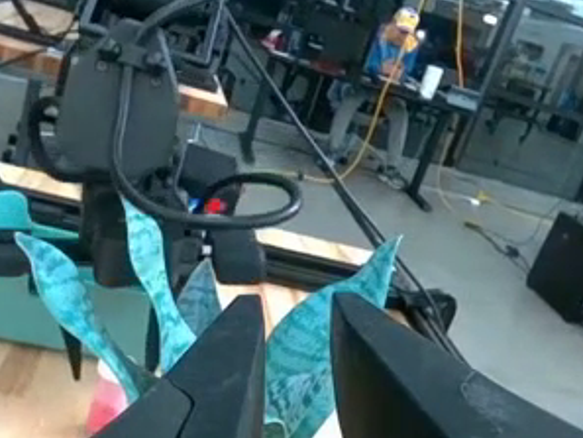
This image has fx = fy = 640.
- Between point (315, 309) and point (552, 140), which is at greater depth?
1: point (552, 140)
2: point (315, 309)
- 1: point (552, 140)
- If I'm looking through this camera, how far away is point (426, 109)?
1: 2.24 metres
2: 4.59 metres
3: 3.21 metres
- 2: 4.59 metres
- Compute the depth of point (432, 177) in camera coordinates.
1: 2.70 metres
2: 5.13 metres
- 2: 5.13 metres
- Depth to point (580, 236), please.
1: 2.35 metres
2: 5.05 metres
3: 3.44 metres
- 3: 3.44 metres
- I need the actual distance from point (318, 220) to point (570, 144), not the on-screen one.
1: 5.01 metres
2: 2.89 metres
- 2: 2.89 metres
